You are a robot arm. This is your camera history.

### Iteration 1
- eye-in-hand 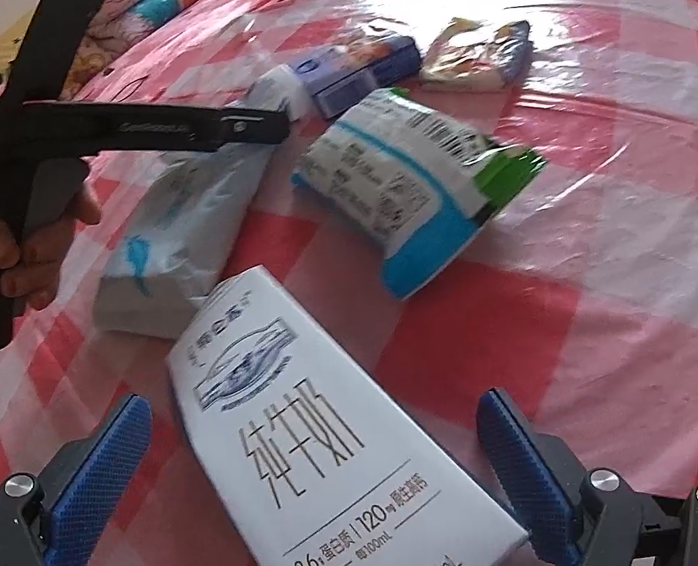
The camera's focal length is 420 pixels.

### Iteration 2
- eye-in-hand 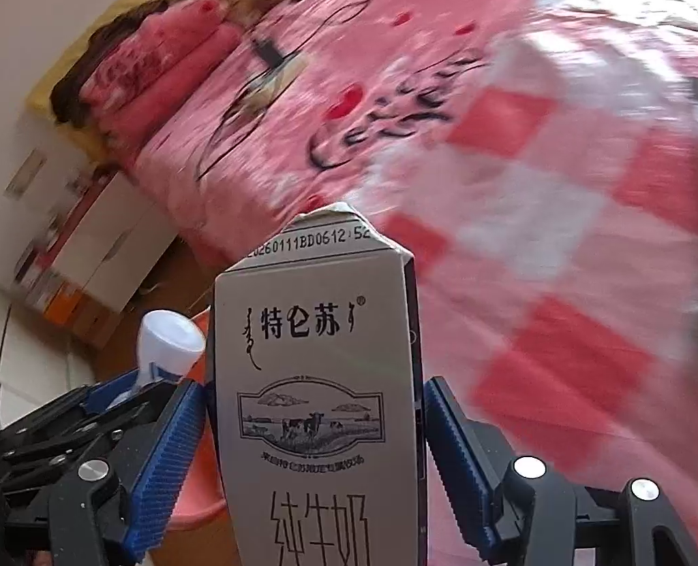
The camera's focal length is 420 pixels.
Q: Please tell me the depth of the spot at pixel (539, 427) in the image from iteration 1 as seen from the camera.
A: 4.3 in
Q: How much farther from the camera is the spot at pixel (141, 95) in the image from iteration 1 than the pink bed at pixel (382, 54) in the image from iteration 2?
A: 8.8 in
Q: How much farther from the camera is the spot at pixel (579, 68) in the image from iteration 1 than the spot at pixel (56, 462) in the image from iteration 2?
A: 2.0 in
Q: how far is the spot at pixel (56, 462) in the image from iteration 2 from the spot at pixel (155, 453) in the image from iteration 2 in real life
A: 3.9 in
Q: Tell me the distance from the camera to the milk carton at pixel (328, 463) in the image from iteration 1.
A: 3.7 in
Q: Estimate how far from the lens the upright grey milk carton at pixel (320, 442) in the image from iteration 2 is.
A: 3.8 in
